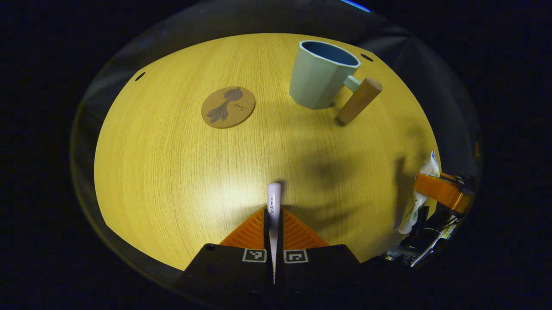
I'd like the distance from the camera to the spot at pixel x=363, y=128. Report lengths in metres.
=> Approx. 0.181 metres
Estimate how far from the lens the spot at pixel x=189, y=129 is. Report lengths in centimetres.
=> Approx. 17.7 centimetres
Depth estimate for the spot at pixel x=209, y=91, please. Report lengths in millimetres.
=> Approx. 190 millimetres
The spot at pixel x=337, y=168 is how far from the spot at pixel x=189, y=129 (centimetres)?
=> Approx. 22.2 centimetres
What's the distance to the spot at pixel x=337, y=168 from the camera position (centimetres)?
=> Approx. 16.9 centimetres
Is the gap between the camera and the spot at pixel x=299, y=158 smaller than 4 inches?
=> No
